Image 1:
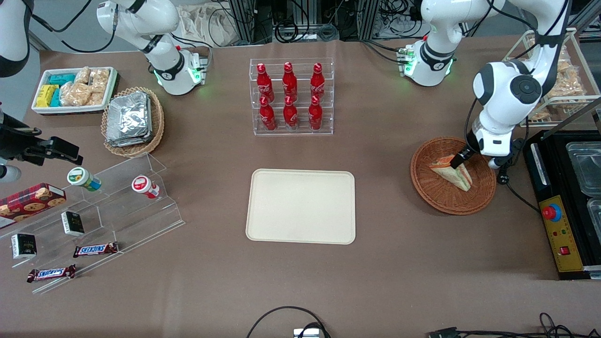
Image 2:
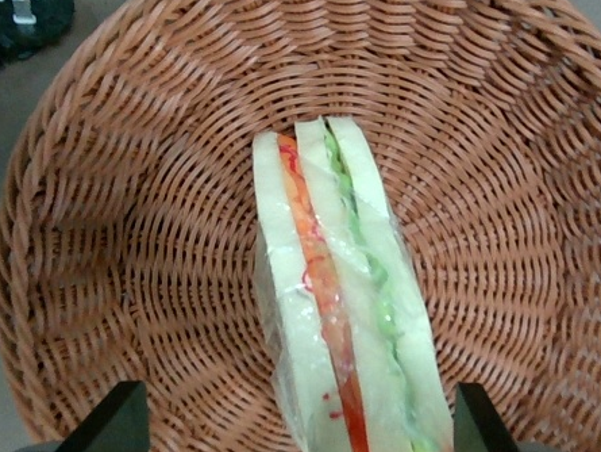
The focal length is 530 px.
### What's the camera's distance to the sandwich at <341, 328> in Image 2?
The sandwich at <341, 328> in Image 2 lies at roughly 169 mm from the camera.

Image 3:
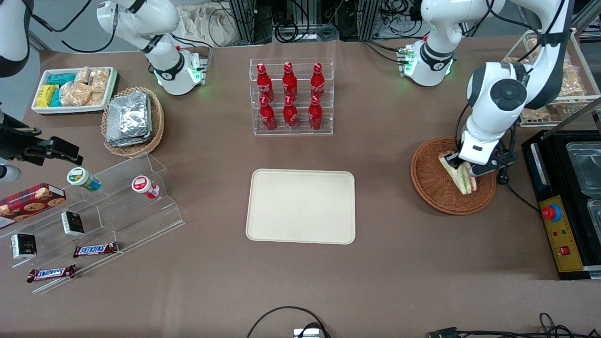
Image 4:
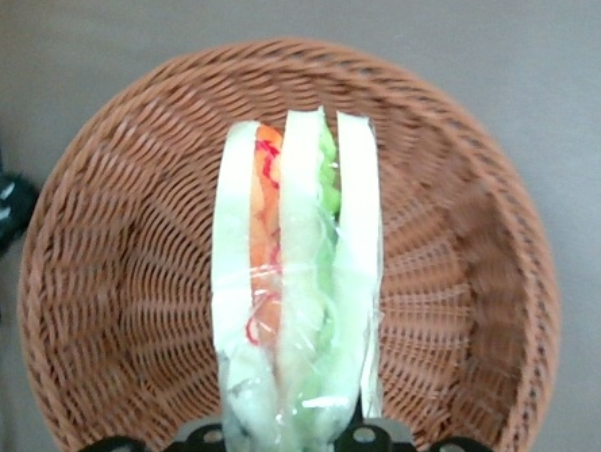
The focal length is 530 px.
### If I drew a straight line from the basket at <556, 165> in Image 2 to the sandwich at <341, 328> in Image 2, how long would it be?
A straight line from the basket at <556, 165> in Image 2 to the sandwich at <341, 328> in Image 2 would be 142 mm long.

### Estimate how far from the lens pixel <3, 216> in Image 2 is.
The depth of pixel <3, 216> in Image 2 is 221 mm.

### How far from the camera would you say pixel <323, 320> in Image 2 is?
The range from the camera to pixel <323, 320> in Image 2 is 172 mm.

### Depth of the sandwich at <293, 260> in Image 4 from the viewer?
The sandwich at <293, 260> in Image 4 lies at roughly 137 mm from the camera.

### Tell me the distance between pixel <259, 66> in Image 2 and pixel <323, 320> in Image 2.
From pixel <259, 66> in Image 2 to pixel <323, 320> in Image 2 it is 135 mm.

